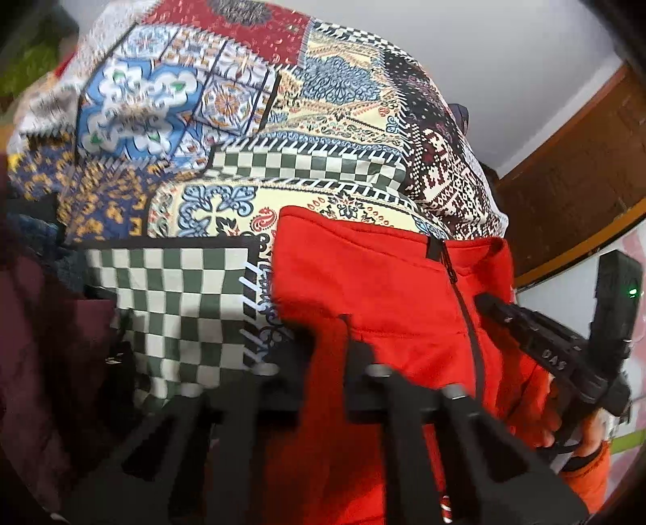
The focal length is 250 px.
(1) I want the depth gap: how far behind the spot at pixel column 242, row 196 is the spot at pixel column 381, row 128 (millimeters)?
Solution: 108 mm
